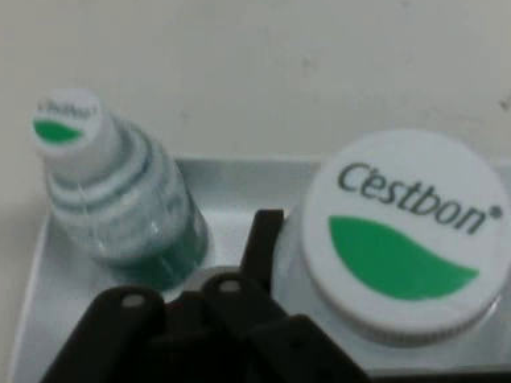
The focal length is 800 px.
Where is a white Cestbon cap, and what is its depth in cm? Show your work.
Pixel: (408, 235)
Opposite edges: (316, 282), (504, 188)
Apparent size = √((504 − 316)² + (282 − 188)²) = 210 px
Physical size ≈ 4.0 cm
Distance from the camera = focal length × physical size / apparent size = 800 × 4.0 / 210 = 15.2 cm
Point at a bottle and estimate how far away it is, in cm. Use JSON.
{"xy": [116, 194], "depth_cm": 33.6}
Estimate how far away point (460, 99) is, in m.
0.495
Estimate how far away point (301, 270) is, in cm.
14.9
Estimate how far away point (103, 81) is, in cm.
54.1
